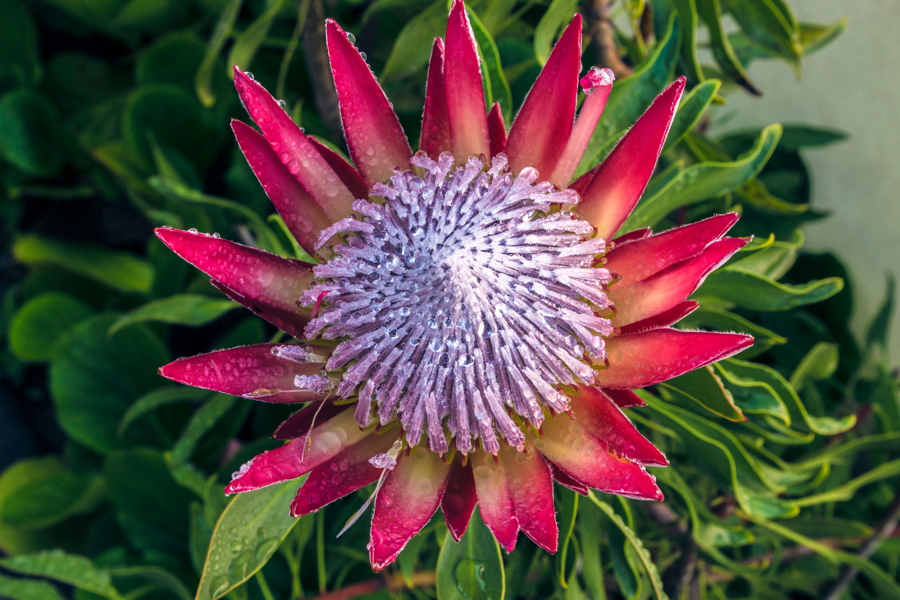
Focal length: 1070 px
width (the central cone) - 8.5 cm
sensor-to-central cone distance - 29.3 cm
